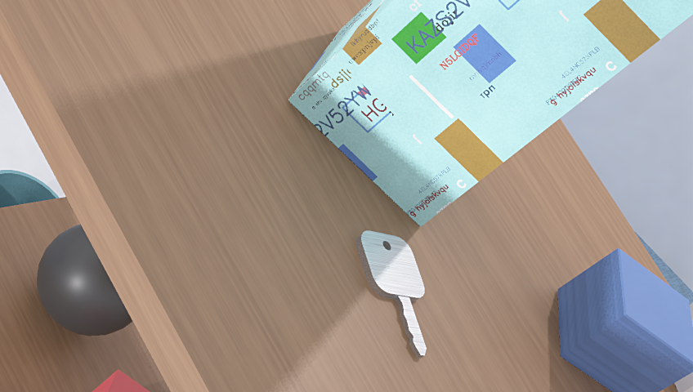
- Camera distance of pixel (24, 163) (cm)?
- 106.5 centimeters
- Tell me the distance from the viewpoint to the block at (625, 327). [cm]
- 48.6 centimeters
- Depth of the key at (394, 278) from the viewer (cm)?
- 45.2 centimeters
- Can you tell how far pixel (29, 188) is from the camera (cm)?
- 94.0 centimeters
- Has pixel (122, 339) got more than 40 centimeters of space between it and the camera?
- yes
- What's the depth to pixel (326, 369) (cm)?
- 40.6 centimeters
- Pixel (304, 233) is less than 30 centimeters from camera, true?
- no
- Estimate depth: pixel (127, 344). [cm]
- 68.3 centimeters
